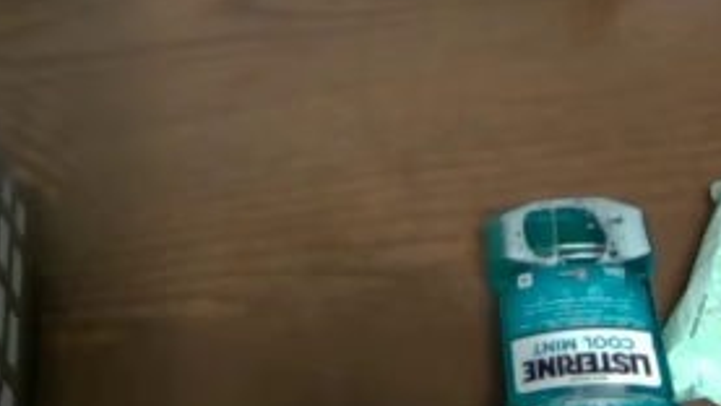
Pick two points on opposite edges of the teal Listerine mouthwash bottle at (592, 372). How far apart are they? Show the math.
Real span ≈ 6.3 cm
Edge pixels: (508, 382), (663, 364)
Apparent span = √((663 - 508)² + (382 - 364)²) = 156 px
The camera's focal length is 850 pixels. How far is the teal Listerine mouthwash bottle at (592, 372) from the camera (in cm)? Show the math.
Distance = focal length · real span / apparent span = 850 · 6.3 / 156 = 34.3 cm
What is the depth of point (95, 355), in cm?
41.9
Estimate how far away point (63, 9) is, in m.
0.630
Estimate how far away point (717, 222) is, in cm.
39.7
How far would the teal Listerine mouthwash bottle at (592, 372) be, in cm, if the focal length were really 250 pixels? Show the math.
Distance = focal length · real span / apparent span = 250 · 6.3 / 156 = 10.1 cm
